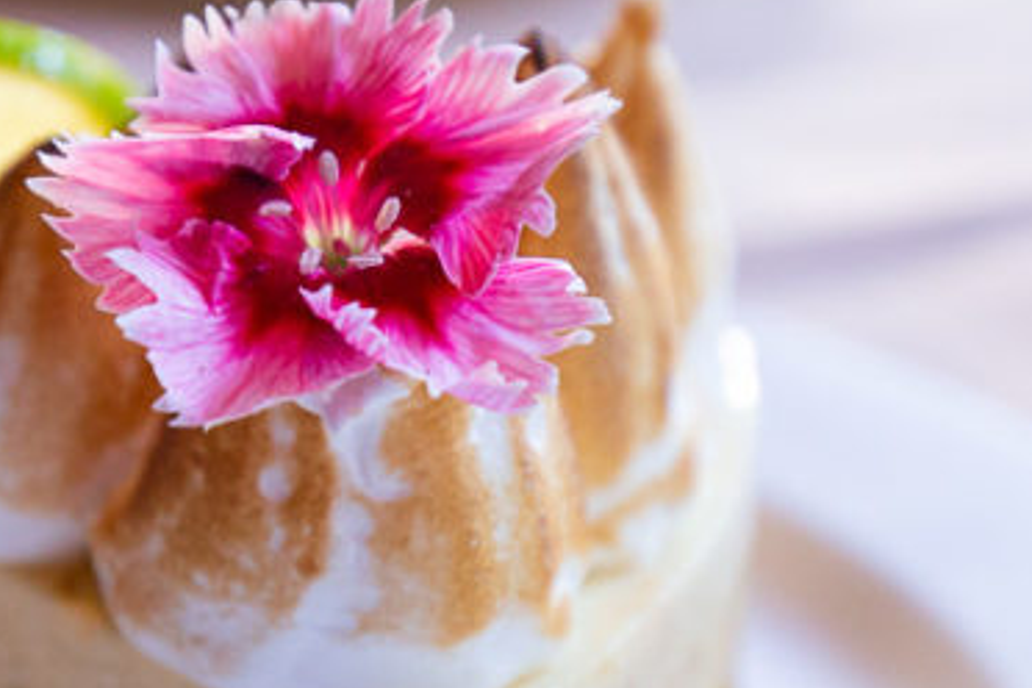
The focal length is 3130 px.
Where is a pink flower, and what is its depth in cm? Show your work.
Position in the image: (328, 209)
Endpoints: (51, 220), (550, 203)
Apparent size = sqrt((550 - 51)^2 + (220 - 203)^2) = 499 px
Physical size: about 2.9 cm
Depth = focal length * physical size / apparent size = 3130 * 2.9 / 499 = 18.2 cm
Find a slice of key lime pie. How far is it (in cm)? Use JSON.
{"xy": [181, 522], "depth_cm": 20.0}
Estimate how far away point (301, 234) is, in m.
0.183
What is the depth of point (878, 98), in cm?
33.2
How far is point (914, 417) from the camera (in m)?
0.260
